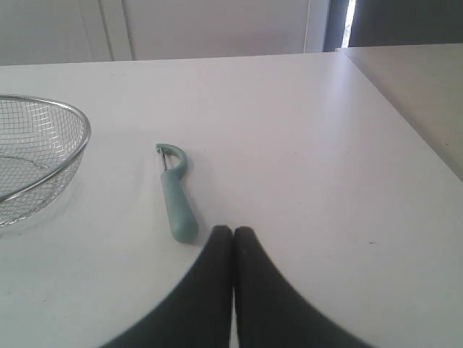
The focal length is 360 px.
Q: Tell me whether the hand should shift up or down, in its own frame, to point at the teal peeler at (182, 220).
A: down
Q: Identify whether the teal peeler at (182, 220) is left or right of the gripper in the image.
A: left
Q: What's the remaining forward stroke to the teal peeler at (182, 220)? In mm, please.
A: 174 millimeters
